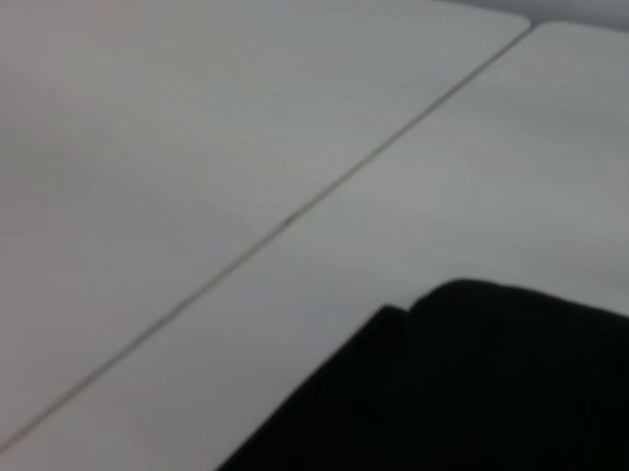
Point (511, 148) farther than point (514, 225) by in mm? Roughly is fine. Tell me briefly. Looks like 88 mm.
